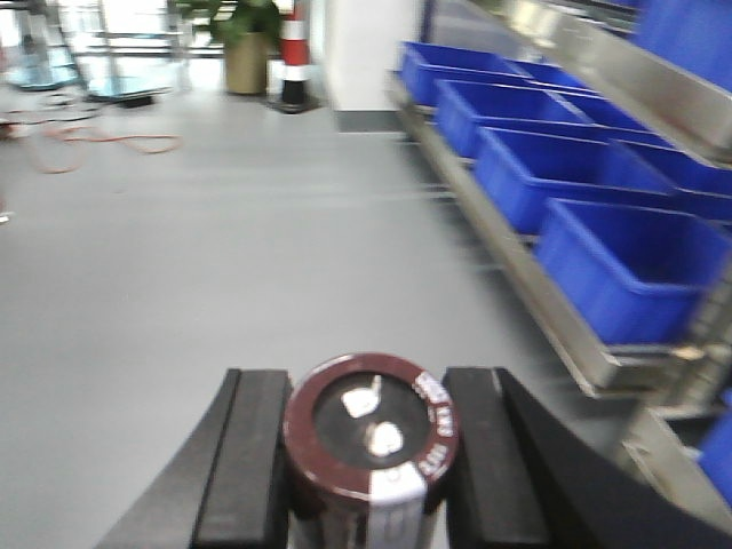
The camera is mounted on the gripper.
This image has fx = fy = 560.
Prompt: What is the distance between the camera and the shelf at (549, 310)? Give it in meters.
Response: 1.330 m

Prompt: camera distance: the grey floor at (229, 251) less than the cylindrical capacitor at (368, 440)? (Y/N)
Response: N

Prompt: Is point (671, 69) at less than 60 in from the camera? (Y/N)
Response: Y

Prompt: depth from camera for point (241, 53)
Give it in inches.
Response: 112.3 in

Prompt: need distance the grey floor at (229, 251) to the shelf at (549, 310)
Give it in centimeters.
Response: 105.9 cm

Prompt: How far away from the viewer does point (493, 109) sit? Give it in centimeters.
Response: 207.6 cm

